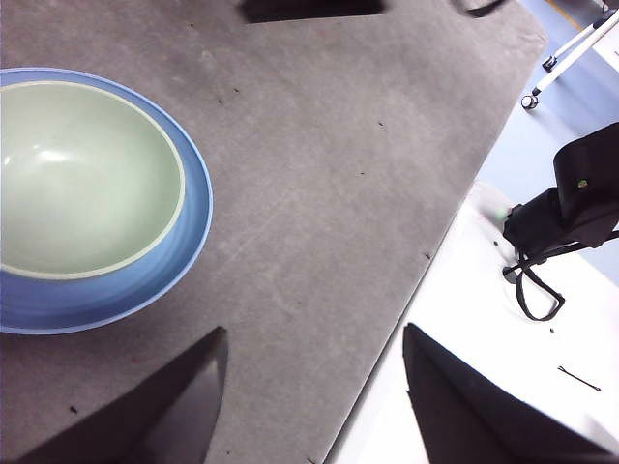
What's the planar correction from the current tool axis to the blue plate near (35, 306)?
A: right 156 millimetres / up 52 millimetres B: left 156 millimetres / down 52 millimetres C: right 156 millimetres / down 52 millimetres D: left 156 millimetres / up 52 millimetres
B: left 156 millimetres / down 52 millimetres
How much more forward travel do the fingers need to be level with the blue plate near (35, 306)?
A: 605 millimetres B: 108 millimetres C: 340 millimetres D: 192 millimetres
B: 108 millimetres
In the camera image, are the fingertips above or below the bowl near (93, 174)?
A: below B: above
A: below
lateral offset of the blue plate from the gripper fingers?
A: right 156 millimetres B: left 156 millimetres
B: left 156 millimetres
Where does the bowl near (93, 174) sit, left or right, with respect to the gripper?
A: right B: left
B: left
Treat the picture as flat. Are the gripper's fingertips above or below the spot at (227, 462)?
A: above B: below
A: above
